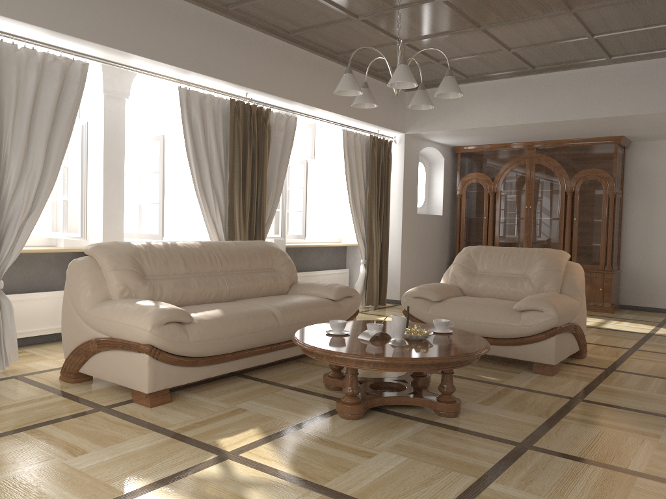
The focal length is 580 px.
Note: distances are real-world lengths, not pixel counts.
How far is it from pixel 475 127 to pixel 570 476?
5.32 m

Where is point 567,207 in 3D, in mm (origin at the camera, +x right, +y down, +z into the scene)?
(3185, -570, 7835)

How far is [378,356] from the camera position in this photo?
2.91 metres

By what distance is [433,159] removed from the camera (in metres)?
8.74

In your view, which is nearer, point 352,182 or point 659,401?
point 659,401

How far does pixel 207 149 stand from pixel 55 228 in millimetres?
1475

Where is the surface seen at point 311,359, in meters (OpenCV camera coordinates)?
(-0.17, 0.86, 4.48)

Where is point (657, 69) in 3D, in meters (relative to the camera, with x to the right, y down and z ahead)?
(3.34, -1.86, 5.93)

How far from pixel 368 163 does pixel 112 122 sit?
3.43 metres

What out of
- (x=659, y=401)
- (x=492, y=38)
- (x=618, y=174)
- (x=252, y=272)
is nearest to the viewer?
(x=659, y=401)

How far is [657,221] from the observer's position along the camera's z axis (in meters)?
7.71

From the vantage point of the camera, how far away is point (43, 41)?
4113 millimetres

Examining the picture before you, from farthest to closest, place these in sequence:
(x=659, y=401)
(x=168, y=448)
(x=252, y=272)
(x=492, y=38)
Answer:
(x=492, y=38), (x=252, y=272), (x=659, y=401), (x=168, y=448)

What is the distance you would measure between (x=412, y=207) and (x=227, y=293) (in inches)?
166

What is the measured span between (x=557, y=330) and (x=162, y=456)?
9.38ft

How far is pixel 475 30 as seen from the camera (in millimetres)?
5310

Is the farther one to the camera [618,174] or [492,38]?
[618,174]

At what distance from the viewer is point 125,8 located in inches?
169

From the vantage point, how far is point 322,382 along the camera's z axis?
370 cm

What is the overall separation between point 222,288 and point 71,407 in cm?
137

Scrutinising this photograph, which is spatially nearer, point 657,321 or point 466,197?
point 657,321

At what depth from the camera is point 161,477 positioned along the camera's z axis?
235 centimetres

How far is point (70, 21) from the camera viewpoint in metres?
3.96
